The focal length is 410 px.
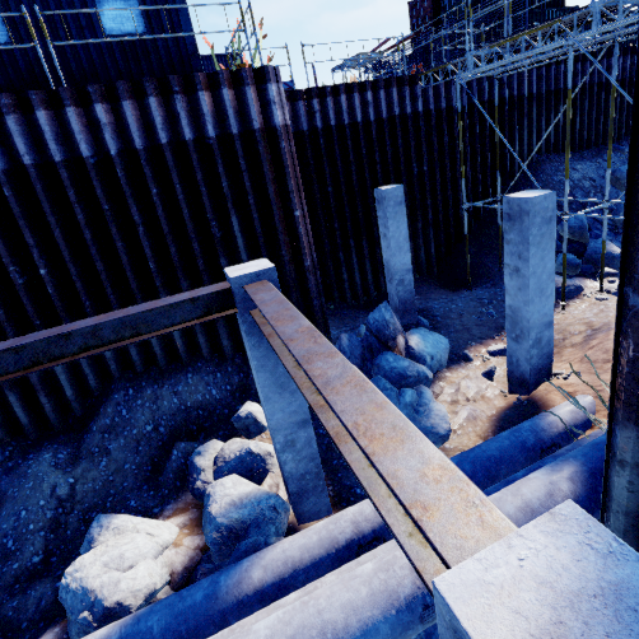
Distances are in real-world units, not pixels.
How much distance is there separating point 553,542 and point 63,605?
7217 millimetres

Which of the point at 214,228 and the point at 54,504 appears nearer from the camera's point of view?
the point at 54,504

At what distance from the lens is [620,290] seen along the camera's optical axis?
3.06m

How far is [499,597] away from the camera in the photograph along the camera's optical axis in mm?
1248

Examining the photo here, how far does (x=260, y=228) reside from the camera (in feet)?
32.1

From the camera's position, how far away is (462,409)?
27.2 ft

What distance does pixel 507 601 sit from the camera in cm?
123

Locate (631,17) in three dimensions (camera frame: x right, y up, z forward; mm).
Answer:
(6166, 5959, 7403)

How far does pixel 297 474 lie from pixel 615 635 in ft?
19.1

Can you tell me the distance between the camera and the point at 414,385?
8823mm

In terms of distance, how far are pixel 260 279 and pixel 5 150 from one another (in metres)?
6.32

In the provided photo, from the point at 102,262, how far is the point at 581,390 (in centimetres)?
988

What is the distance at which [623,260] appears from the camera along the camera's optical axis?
2959mm

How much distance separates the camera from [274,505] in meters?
6.49

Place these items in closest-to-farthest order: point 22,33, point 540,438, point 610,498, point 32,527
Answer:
point 610,498
point 540,438
point 32,527
point 22,33

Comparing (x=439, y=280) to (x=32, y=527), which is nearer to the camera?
(x=32, y=527)

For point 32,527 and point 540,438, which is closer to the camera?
point 540,438

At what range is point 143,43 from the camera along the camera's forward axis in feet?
32.5

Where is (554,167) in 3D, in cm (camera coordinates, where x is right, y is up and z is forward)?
(1012, 655, 1665)

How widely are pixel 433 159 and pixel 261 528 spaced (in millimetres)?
13865

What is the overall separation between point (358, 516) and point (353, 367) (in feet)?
12.2

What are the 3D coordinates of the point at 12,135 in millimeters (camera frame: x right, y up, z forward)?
(-5698, 3450, 7734)

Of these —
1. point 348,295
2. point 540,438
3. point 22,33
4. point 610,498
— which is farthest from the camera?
point 348,295
